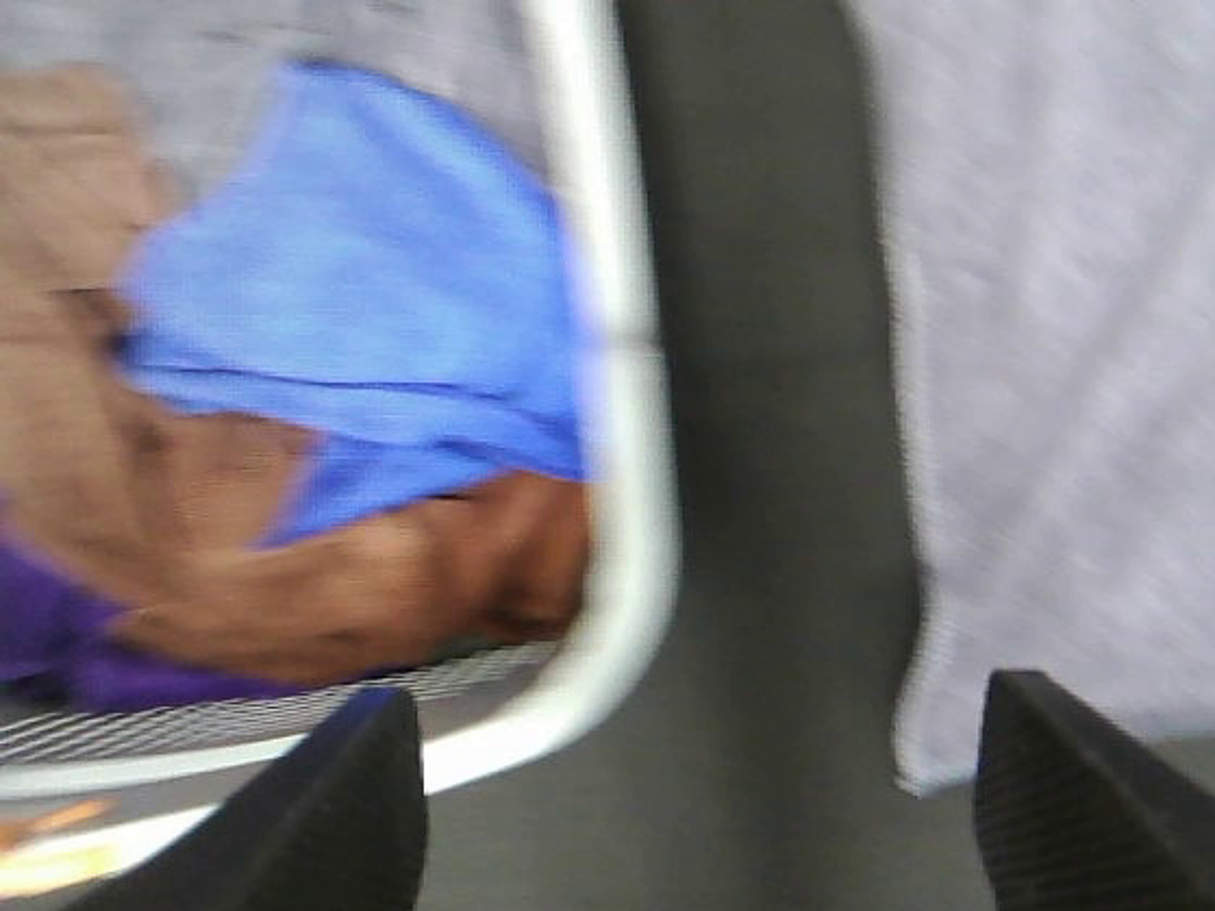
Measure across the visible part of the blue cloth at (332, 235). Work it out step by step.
Physical size ≈ 15.3 cm
Opposite edges: (296, 64), (389, 506)
Apparent size = √((389 - 296)² + (506 - 64)²) = 452 px
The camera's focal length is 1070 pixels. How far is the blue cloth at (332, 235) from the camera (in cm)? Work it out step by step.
Distance = focal length · physical size / apparent size = 1070 · 15.3 / 452 = 36.2 cm
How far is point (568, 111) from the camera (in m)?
0.249
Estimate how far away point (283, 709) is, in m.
0.332
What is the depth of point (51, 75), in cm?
36.8
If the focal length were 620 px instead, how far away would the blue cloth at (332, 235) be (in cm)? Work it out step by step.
Distance = focal length · physical size / apparent size = 620 · 15.3 / 452 = 21.0 cm
